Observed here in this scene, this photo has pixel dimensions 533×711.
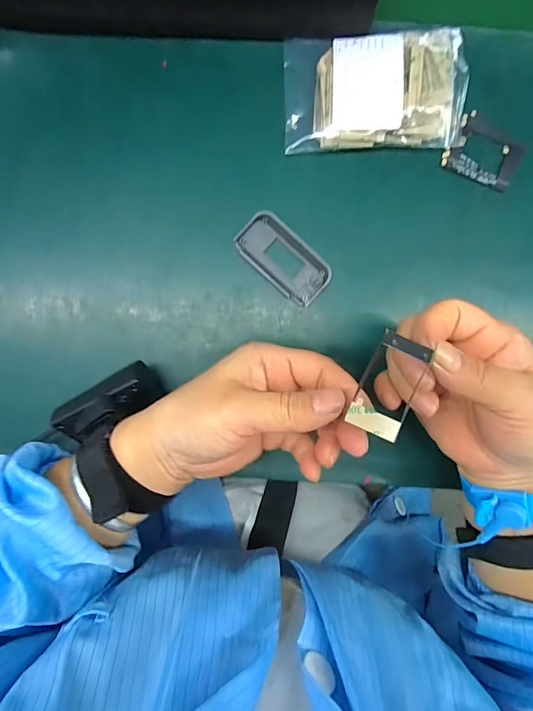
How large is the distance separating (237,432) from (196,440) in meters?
0.023

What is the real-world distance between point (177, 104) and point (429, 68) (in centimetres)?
18.9

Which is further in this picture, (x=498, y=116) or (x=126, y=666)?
(x=498, y=116)

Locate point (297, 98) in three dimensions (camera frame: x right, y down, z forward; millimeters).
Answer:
(24, -194, 306)

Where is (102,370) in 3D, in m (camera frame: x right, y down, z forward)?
(-0.126, 0.011, 0.312)

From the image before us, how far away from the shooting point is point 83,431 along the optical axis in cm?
26.2

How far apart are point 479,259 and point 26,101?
36.8 centimetres

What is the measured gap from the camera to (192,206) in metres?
0.314

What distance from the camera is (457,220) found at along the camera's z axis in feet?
1.029

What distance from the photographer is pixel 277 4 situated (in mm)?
290

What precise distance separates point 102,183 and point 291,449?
0.246 metres

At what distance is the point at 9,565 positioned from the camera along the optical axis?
227 millimetres

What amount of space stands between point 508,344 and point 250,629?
8.42 inches

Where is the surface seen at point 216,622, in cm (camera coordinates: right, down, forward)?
(-2.6, 14.2, 21.5)

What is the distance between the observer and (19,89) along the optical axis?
1.008 ft

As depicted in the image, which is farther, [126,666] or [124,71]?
[124,71]

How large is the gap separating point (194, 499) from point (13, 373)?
19.5 centimetres

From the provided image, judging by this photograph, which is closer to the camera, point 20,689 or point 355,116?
point 20,689

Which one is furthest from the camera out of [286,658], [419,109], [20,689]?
[419,109]

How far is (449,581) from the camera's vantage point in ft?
0.964

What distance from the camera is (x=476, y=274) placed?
0.316 meters

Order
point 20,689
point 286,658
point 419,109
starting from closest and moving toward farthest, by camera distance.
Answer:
point 20,689 → point 286,658 → point 419,109

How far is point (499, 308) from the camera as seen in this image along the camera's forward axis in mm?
318
